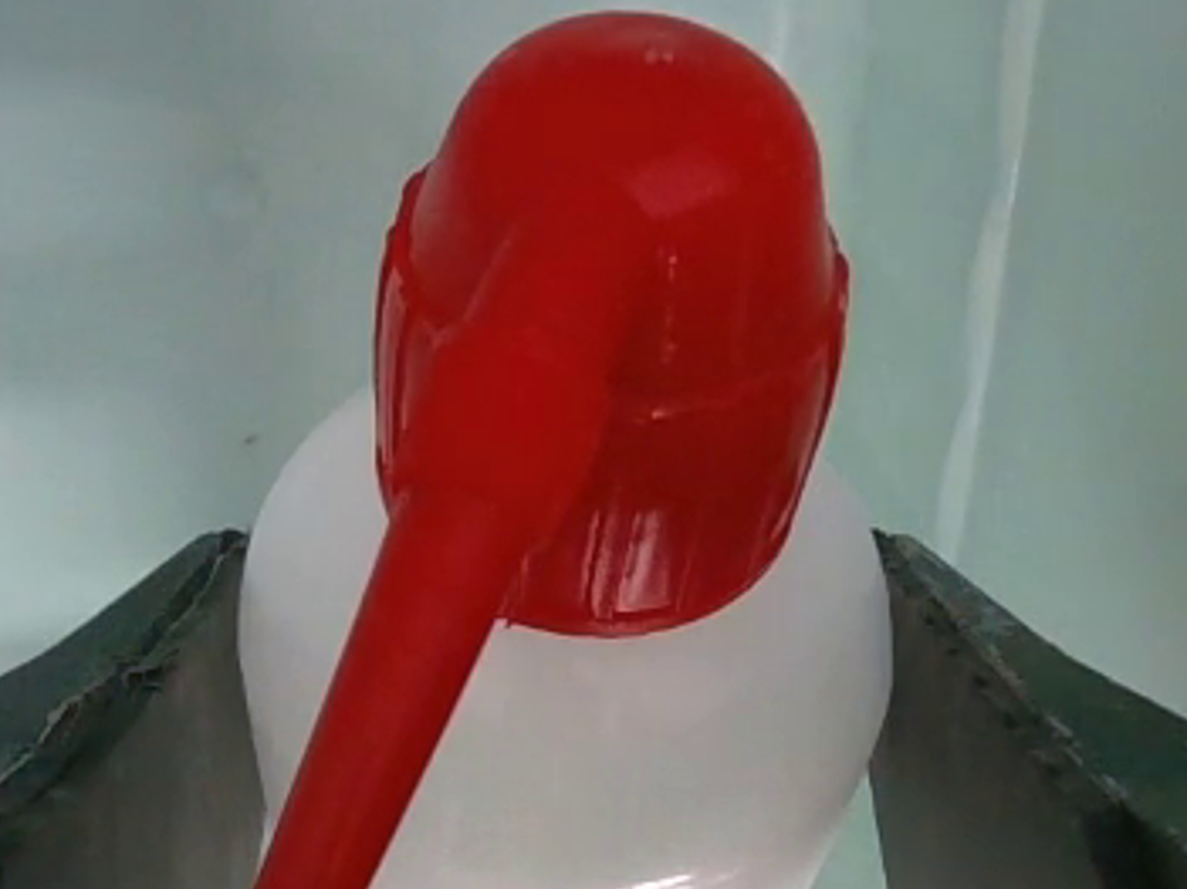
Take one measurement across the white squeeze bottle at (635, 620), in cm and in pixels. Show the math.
True span ≈ 5.5 cm
Endpoints: (246, 563), (886, 657)
Span in the image = sqrt((886 - 246)^2 + (657 - 563)^2) = 647 px
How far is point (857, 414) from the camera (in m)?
0.234
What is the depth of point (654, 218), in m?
0.092
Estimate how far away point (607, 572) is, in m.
0.106
